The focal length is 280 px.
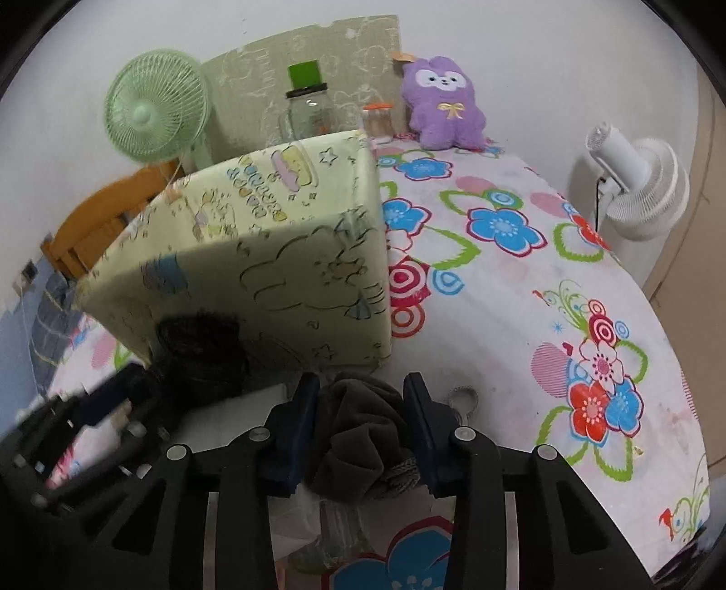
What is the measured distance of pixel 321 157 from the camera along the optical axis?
0.666ft

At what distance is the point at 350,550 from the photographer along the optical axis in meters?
0.098

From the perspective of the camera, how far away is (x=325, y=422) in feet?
0.330

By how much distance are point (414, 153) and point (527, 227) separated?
0.255 metres

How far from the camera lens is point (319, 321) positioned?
12.9 centimetres

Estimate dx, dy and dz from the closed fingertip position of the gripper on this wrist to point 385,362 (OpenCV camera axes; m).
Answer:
(0.014, -0.006, 0.032)

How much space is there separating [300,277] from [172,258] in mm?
58

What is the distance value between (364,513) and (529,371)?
0.402 ft

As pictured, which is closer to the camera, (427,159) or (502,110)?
(427,159)

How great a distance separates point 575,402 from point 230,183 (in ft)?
1.024

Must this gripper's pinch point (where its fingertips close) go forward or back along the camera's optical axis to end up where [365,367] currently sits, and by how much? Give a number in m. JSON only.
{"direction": "forward", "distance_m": 0.034}

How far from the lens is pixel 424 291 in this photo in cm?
19.8

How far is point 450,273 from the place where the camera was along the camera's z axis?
8.11 inches

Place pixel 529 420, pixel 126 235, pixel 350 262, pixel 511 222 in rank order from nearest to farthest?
1. pixel 350 262
2. pixel 529 420
3. pixel 126 235
4. pixel 511 222

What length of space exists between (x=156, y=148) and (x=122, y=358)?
1.149 feet

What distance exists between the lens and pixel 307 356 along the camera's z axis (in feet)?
0.501

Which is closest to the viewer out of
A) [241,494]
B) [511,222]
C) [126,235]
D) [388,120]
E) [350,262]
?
[241,494]

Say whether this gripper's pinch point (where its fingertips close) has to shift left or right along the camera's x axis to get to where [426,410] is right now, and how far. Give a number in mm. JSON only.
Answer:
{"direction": "right", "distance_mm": 22}

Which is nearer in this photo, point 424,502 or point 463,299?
point 424,502

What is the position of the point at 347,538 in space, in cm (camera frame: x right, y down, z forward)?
(-0.6, 11.1, 10.2)

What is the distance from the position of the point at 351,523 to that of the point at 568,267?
0.248 meters

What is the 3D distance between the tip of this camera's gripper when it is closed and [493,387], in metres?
0.077

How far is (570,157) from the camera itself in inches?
19.33

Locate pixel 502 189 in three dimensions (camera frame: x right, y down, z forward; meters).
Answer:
(0.174, -0.149, 0.290)

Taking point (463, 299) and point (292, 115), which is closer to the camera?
point (463, 299)

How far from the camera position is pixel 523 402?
0.133 meters

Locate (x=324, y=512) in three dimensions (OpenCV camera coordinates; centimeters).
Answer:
(-1.8, 10.1, 11.2)
